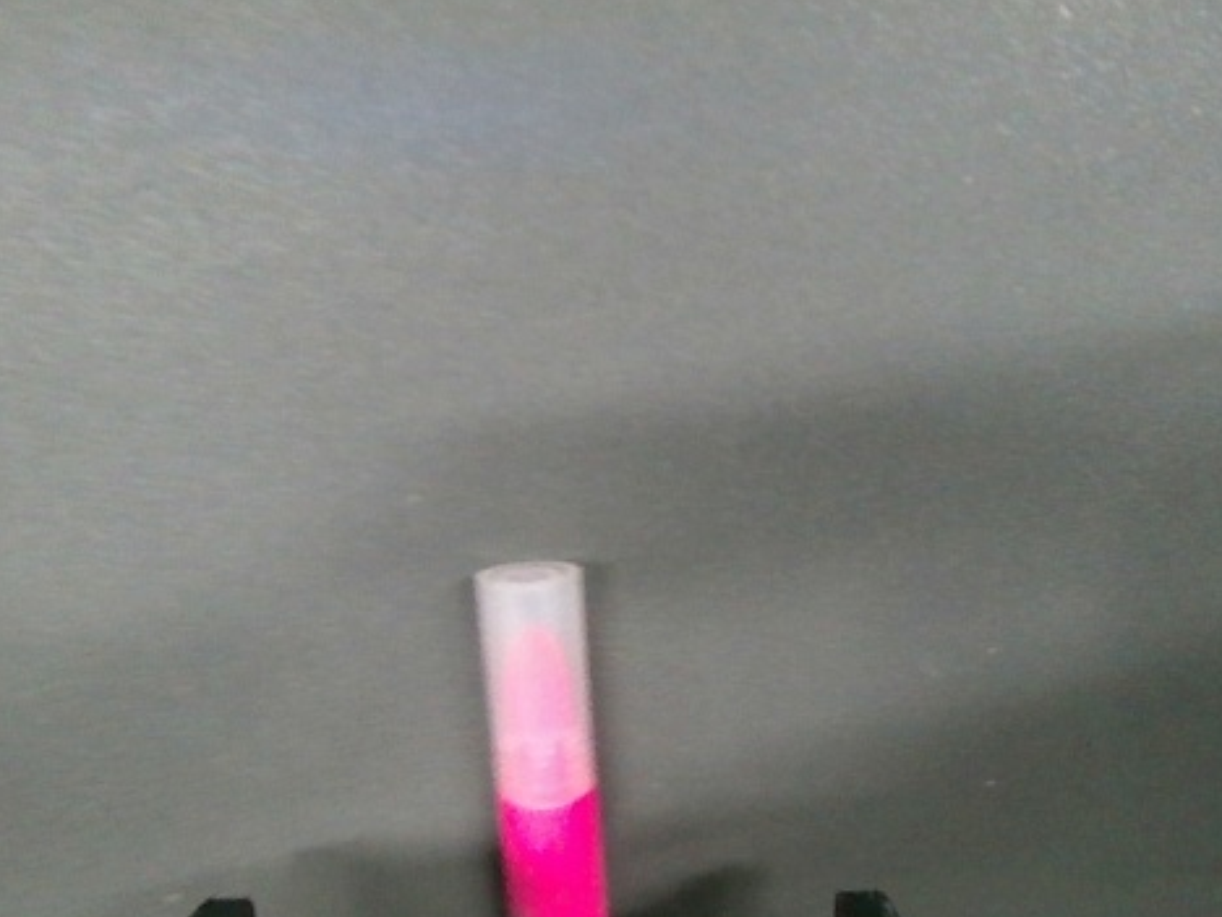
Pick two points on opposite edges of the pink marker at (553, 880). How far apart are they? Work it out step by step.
Physical size: about 1.6 cm
Edge pixels: (508, 884), (604, 876)
Size in the image = sqrt((604 - 508)^2 + (884 - 876)^2) = 96 px
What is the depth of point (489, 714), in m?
0.160
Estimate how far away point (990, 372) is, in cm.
15.1
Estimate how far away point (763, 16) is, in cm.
13.7
